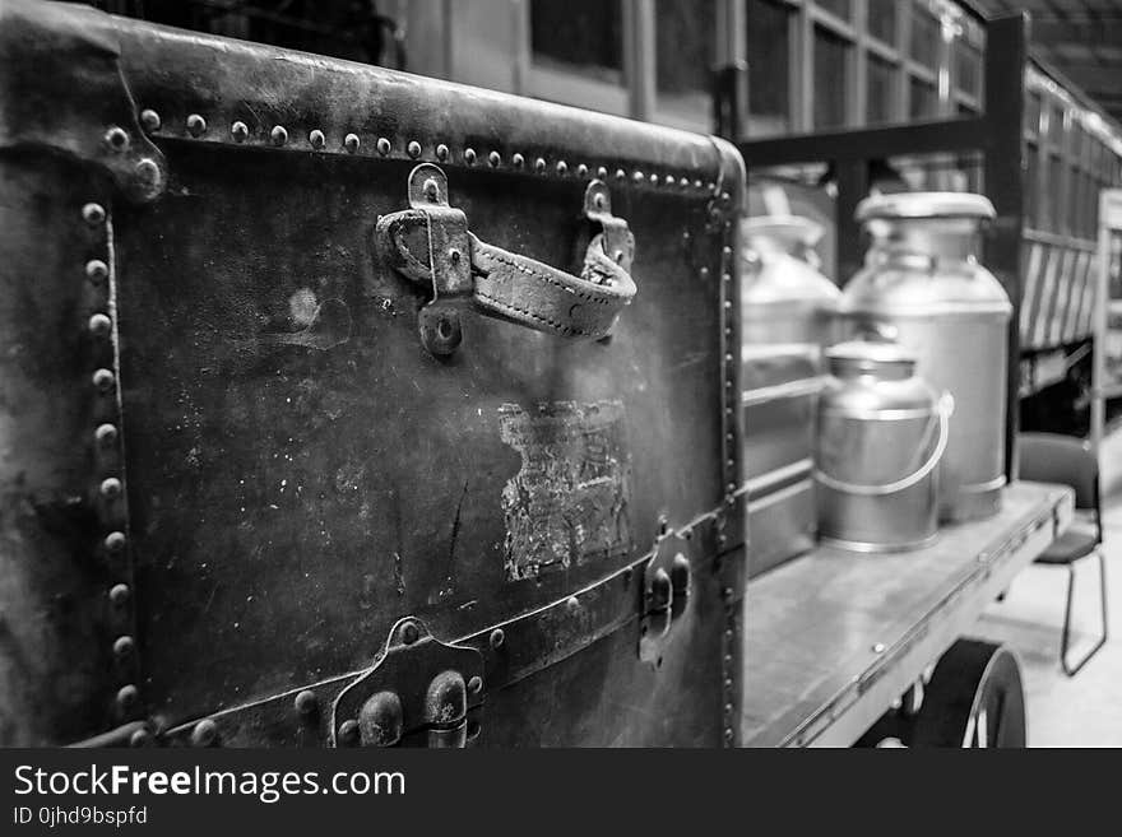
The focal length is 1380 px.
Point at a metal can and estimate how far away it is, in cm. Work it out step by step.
Location: (942, 328)
Edge pixels: (907, 193), (991, 514)
Span in pixels = √((991 − 907)² + (514 − 193)²) = 332 px
Physical span ≈ 59.2 cm
Distance = focal length × physical span ÷ span in pixels = 1380 × 59.2 ÷ 332 = 246.1 cm
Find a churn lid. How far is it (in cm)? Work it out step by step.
Location: (926, 205)
Edge pixels: (857, 207), (992, 205)
Span in pixels = √((992 − 857)² + (207 − 205)²) = 135 px
Physical span ≈ 23.8 cm
Distance = focal length × physical span ÷ span in pixels = 1380 × 23.8 ÷ 135 = 243.3 cm
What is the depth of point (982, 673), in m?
1.98
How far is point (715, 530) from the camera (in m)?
1.45
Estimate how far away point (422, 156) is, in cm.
112.4
